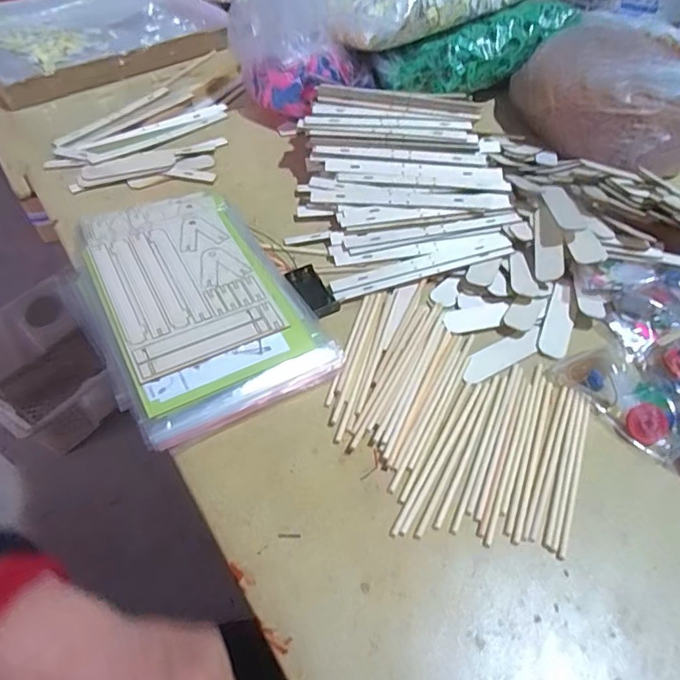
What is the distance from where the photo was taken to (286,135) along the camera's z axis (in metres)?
0.677

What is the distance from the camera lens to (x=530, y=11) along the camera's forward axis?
0.692 m

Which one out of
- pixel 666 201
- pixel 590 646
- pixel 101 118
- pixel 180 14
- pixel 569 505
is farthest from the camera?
pixel 180 14

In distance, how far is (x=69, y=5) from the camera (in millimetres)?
902

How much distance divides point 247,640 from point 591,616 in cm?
34.1

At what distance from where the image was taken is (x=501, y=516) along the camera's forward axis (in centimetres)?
35.9

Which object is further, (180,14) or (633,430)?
(180,14)

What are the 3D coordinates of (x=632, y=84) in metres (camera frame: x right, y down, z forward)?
(0.351, -0.305, 0.579)

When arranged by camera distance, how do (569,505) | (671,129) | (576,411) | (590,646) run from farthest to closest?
(671,129), (576,411), (569,505), (590,646)

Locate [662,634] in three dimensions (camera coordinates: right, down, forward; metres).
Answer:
(0.210, 0.192, 0.311)

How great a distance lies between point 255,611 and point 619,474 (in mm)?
289

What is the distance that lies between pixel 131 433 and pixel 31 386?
0.303m

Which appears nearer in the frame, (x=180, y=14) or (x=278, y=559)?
(x=278, y=559)

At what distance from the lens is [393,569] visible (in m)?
0.340

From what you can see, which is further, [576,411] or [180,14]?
[180,14]

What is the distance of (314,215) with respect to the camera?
562mm

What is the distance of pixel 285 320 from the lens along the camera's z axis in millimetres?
447

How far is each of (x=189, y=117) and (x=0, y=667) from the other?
645mm

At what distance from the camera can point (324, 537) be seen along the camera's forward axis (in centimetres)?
35.3

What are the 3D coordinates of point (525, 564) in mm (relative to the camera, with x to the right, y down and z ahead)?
(130, 157, 341)

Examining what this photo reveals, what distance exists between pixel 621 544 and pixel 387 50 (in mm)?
624

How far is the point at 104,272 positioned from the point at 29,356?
0.947m

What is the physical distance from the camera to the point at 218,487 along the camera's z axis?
0.369m
